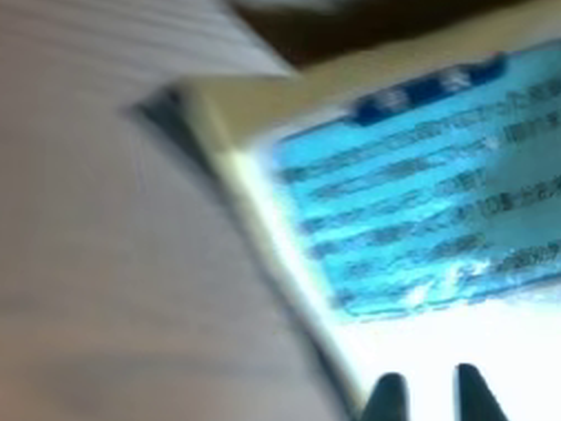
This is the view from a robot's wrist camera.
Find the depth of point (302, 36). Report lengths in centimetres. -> roughly 14.0 centimetres
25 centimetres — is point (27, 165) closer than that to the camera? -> yes
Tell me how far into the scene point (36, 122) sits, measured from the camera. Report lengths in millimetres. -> roughly 174 millimetres
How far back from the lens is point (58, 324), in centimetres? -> roughly 22.4 centimetres
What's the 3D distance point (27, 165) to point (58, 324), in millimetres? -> roughly 59 millimetres
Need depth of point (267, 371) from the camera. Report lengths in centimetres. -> roughly 21.3 centimetres
